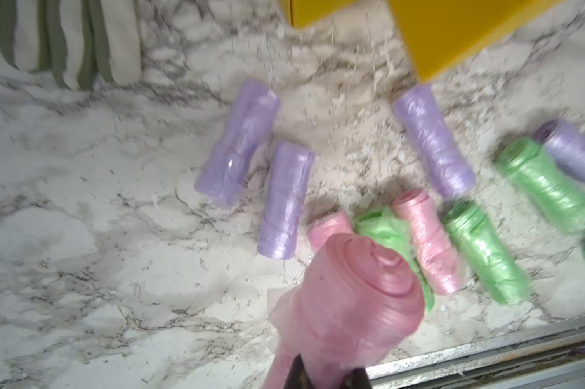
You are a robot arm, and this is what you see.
Input: If the glove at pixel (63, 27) and the purple roll at pixel (449, 171) are sorted by x with reverse=False, which ends up last, the glove or the purple roll at pixel (449, 171)?
Output: the purple roll
Input: Which side of the glove is the midpoint between the purple roll at pixel (449, 171) and the glove, right or left?
Output: right
